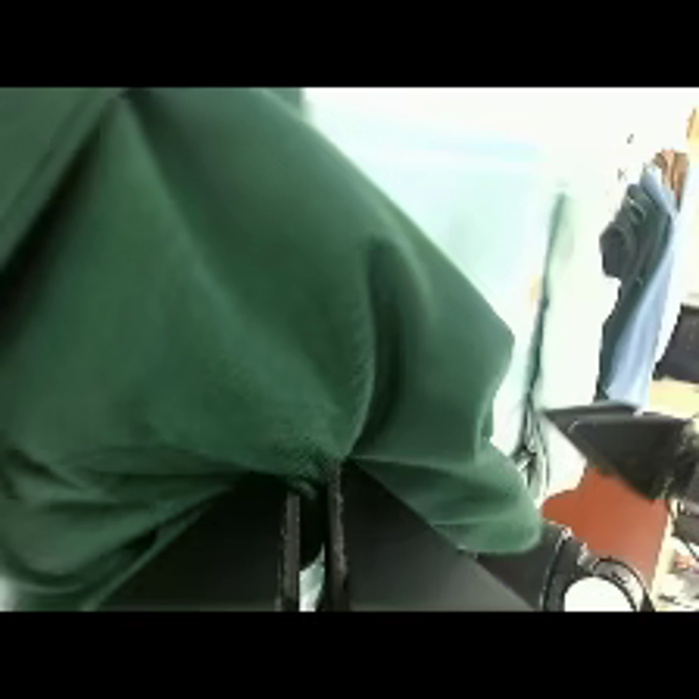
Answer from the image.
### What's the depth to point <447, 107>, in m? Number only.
0.413

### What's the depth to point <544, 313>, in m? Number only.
0.708

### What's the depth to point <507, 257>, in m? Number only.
0.567

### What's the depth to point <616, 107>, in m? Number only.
0.756

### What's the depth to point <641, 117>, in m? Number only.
0.870

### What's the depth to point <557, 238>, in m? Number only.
0.683

